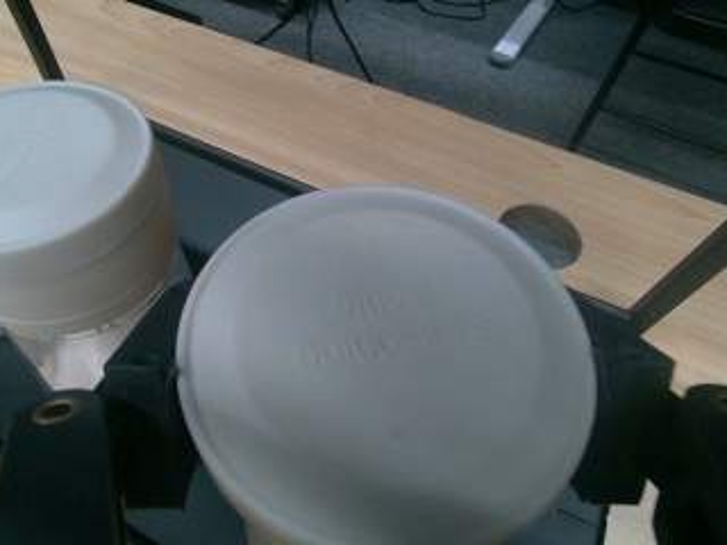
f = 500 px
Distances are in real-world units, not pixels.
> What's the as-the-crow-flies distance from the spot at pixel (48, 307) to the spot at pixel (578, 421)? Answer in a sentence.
The distance of the spot at pixel (48, 307) from the spot at pixel (578, 421) is about 4.2 in.
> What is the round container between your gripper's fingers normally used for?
Holding seasoning
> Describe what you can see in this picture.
A black gripper is around a pale-lidded seasoning bottle, with a similar container to its left, a light wooden surface with a round hole behind them, and grey carpet with black cables in the background.
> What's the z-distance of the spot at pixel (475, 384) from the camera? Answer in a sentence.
Measured from the camera, the spot at pixel (475, 384) is 2.8 in away.
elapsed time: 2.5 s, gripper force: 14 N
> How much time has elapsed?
2.5 s
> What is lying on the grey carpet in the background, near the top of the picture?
Black cables
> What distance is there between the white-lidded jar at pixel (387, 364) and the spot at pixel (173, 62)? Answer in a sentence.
The real-world distance between the white-lidded jar at pixel (387, 364) and the spot at pixel (173, 62) is approximately 15.2 in.
